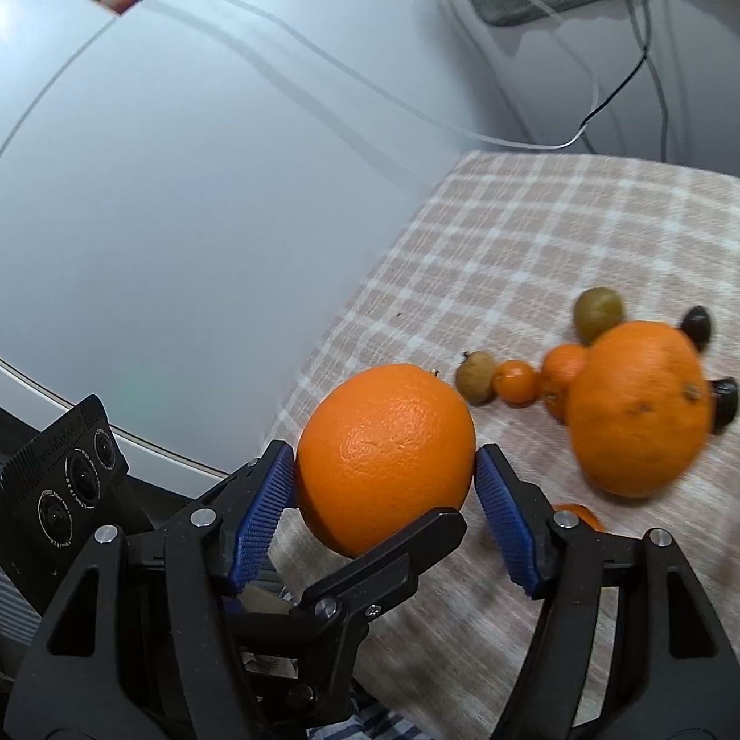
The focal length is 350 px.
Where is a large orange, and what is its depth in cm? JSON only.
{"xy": [386, 456], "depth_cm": 10.0}
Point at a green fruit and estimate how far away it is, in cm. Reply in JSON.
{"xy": [597, 313], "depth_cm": 16.3}
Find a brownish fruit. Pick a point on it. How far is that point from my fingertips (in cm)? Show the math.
Where the fingertips would meet: pixel (383, 456), depth ~ 12.9 cm
Brownish fruit: pixel (476, 375), depth ~ 19.8 cm
Ahead = object depth - fingertip depth = 19.8 - 12.9 = 6.9 cm
Right of the fingertips ~ 5.4 cm
Down from the fingertips ~ -2.7 cm
Straight-line distance = sqrt(ahead**2 + right**2 + down**2) = sqrt(6.9**2 + 5.4**2 + (-2.7)**2) = 9.2 cm
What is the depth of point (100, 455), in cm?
10.5
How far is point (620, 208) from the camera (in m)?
0.199
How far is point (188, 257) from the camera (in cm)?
26.2
